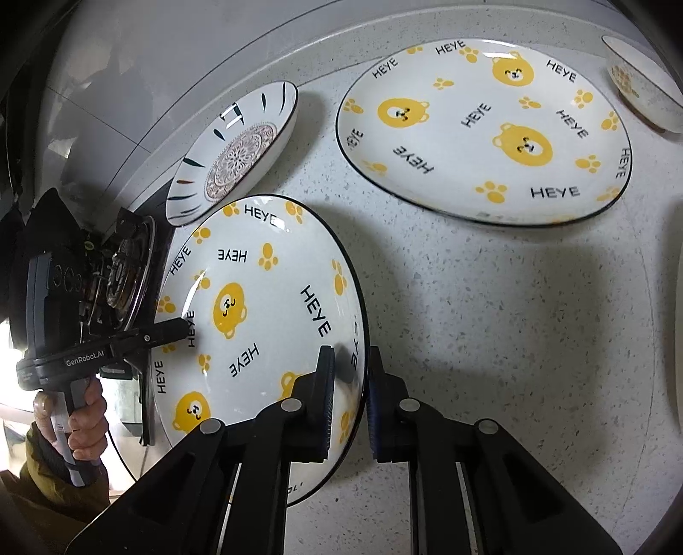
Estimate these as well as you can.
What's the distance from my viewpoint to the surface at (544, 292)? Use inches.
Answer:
4 inches
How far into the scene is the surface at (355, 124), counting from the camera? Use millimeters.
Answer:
161 millimeters
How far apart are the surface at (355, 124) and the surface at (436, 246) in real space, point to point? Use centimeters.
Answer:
11 centimeters
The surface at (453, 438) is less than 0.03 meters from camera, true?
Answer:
No
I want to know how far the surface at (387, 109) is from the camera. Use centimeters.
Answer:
17 centimeters
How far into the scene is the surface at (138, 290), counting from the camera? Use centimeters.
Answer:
29 centimeters
